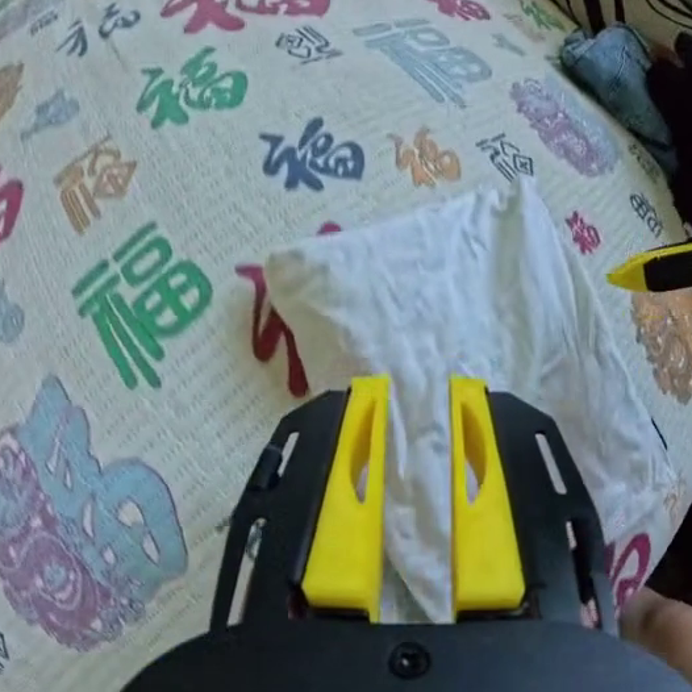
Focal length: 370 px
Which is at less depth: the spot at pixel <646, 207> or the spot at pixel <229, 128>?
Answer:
spot at pixel <229, 128>
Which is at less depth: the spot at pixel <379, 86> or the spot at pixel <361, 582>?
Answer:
spot at pixel <361, 582>
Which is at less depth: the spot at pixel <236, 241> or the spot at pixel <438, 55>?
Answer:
spot at pixel <236, 241>
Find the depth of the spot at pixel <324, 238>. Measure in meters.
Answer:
0.231
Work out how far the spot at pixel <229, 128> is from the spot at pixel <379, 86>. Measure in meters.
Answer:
0.156
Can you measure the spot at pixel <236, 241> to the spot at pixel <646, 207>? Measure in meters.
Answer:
0.512
